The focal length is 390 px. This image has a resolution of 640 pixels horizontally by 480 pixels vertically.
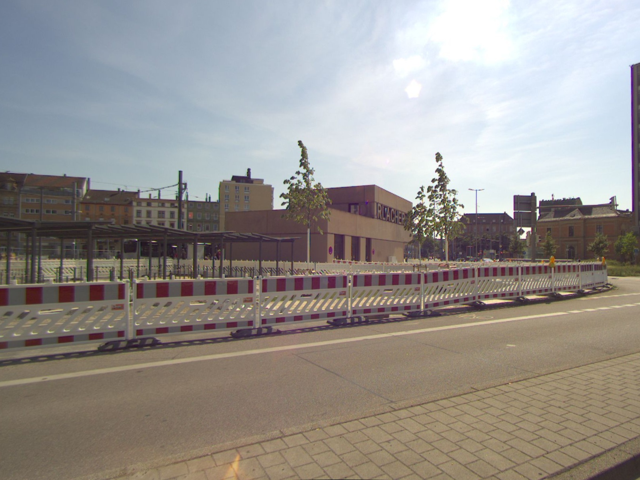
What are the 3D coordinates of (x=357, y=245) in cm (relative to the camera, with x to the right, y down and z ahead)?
(312, 43, 3220)

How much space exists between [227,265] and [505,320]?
2081 cm

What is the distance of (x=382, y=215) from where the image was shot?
37.5m

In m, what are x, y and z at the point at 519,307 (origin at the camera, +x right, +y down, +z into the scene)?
(5.34, 1.73, 10.25)

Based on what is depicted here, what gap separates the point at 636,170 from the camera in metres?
72.8

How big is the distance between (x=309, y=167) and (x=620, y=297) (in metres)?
11.6

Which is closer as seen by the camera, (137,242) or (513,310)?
(513,310)

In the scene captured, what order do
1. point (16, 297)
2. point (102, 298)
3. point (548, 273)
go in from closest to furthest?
point (16, 297) < point (102, 298) < point (548, 273)

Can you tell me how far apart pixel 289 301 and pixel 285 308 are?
151 cm

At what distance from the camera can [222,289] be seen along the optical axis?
24.5 feet

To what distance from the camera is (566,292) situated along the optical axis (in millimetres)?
13527

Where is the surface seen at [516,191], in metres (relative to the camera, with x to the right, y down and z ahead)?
(15.01, -3.55, 29.31)

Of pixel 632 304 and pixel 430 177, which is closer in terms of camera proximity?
pixel 632 304

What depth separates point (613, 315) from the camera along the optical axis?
8.64m

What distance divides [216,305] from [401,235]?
33292 mm

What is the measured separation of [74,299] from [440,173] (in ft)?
48.5

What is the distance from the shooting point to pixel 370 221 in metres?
34.6

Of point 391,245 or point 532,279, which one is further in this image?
point 391,245

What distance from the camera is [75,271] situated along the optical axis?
22.5 meters

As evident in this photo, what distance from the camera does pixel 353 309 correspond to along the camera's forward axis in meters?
8.96

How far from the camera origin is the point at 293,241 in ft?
92.6

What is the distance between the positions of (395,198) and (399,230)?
11.4 ft

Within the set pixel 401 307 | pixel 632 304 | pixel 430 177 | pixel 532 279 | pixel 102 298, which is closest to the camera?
pixel 102 298
